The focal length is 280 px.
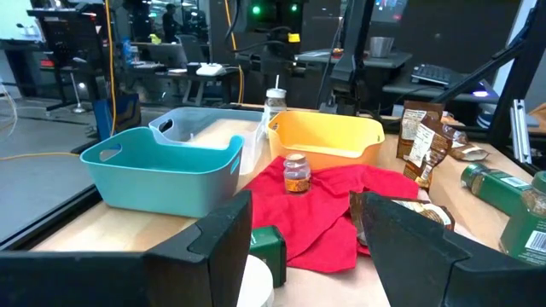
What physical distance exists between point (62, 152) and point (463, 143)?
3243mm

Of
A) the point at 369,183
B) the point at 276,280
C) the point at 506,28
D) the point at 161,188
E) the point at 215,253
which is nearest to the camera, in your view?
the point at 215,253

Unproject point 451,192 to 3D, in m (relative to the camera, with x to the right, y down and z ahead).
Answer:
(0.290, 0.059, 0.450)

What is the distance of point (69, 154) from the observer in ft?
8.58

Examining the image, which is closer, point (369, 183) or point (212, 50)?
point (369, 183)

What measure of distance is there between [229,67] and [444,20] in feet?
7.03

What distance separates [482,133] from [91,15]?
93.19 inches

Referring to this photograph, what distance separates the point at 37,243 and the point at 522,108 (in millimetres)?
906

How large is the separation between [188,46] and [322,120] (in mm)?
2702

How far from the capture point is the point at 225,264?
0.07m

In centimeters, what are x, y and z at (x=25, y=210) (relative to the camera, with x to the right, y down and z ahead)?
(-169.0, 36.3, 184.2)

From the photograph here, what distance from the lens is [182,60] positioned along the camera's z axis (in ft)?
7.73

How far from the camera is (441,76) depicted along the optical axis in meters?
0.94

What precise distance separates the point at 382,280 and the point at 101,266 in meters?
0.08

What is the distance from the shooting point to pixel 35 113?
358.9cm

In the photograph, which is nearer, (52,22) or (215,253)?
(215,253)

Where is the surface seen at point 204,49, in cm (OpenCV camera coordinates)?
(-85.8, -129.4, 331.2)

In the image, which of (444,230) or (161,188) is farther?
(161,188)

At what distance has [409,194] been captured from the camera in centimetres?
39.9

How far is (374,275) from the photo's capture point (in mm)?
297

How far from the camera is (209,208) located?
0.36 metres

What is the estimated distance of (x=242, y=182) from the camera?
0.47 metres

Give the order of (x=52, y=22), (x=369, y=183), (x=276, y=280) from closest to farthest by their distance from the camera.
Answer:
(x=276, y=280) → (x=369, y=183) → (x=52, y=22)
